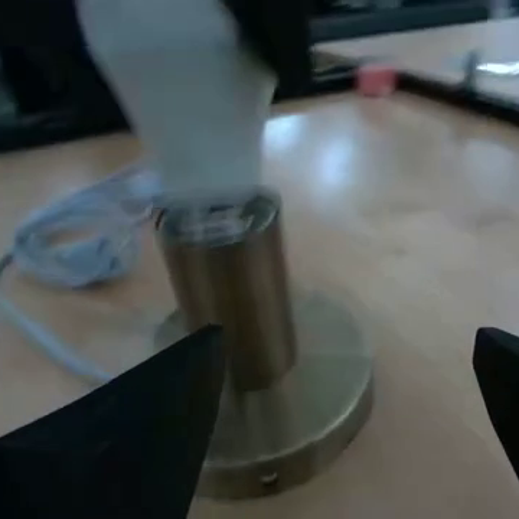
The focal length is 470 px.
Operator question: how far should I jog the arm left/right and up/down to center on the cylinder seen at <221, 238>? Tell me briefly. -> Correction is 3.6 cm left and 1.3 cm up.
how much left or right till im lined up with the bulb seen at <192, 84>
Tell me briefly. -> For the bulb seen at <192, 84>: 4.3 cm left.
how far is the cylinder seen at <221, 238> in front of gripper along the direction its pointing
Tell me briefly. -> Around 3.8 cm to go.
To line the tool tip up with the bulb seen at <192, 84>, do you move up or down in the image? Tell me briefly. -> It has to go up to point at the bulb seen at <192, 84>.
How far does the bulb seen at <192, 84> lie from the point of view of this shot? Tell me briefly. -> That's 13.1 cm.
